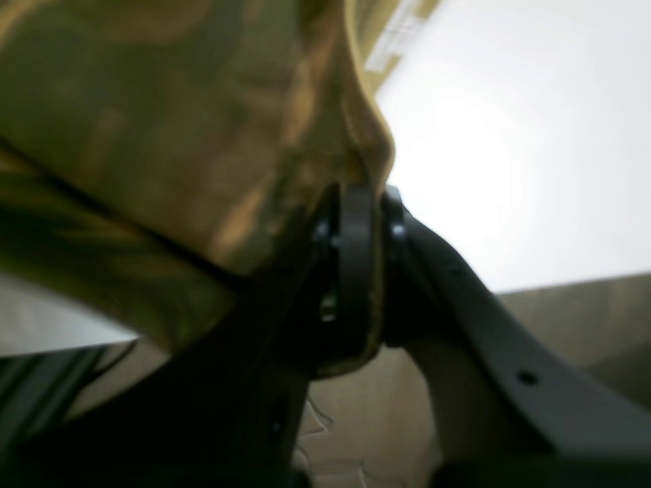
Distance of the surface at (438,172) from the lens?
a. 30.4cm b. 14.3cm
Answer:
b. 14.3cm
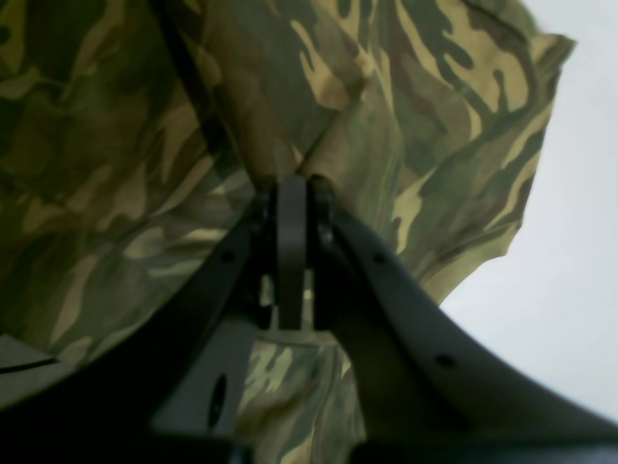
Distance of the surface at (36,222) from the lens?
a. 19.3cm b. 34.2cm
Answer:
a. 19.3cm
